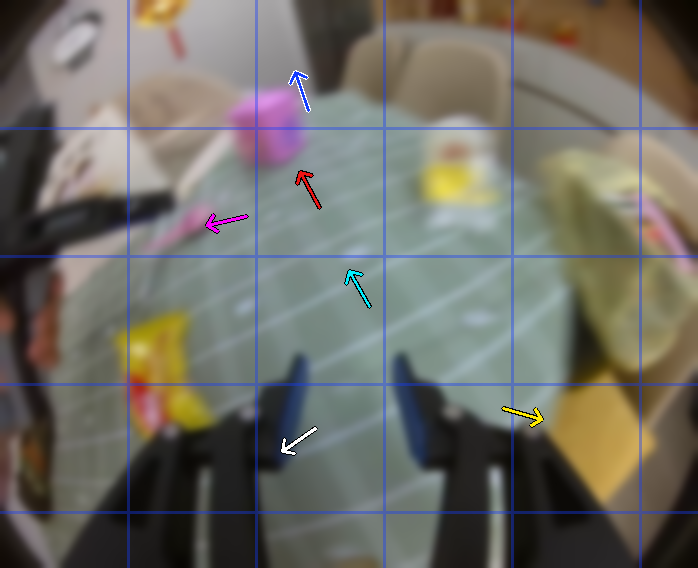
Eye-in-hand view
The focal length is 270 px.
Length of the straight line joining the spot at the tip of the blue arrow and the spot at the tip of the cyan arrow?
2062 mm
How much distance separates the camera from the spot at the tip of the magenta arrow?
282 mm
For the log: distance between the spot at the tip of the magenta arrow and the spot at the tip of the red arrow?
130 mm
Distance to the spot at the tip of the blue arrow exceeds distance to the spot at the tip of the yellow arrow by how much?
1387 mm
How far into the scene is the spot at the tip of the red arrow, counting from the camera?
311 mm
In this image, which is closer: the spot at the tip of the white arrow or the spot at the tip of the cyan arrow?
the spot at the tip of the white arrow
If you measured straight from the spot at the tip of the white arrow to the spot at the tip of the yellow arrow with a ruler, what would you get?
157 mm
